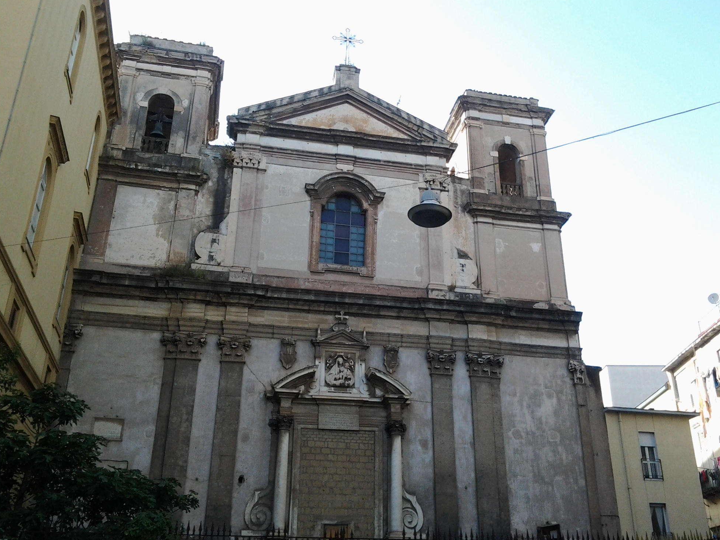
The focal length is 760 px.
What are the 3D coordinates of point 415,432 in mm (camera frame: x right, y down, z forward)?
(1309, 3808, 17781)

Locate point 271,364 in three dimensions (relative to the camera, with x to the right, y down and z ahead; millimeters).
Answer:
(-2082, 2243, 17934)

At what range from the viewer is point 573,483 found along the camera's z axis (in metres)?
17.9

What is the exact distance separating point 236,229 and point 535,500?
9.79 m

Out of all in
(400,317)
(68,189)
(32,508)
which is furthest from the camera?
(400,317)

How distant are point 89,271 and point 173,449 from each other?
4.65 meters

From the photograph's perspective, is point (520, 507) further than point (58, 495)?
Yes

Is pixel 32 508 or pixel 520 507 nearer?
pixel 32 508

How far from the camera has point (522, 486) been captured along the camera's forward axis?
17698 mm

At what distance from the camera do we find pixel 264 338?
59.6 feet

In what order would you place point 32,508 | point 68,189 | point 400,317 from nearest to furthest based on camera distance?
point 32,508 < point 68,189 < point 400,317

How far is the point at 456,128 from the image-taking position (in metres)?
23.3

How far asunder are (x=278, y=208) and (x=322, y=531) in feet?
26.5

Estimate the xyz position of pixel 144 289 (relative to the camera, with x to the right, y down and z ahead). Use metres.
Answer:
(-5.13, 0.45, 18.05)

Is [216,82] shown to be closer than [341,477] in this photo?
No

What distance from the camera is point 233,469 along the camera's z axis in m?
16.7

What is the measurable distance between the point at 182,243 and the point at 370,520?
8.08m

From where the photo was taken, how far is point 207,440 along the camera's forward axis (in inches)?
665

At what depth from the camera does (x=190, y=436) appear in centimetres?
1685

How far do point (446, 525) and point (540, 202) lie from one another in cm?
948

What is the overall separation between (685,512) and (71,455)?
56.3 feet

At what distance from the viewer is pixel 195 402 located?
679 inches

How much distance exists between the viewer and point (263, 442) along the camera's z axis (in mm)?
17119
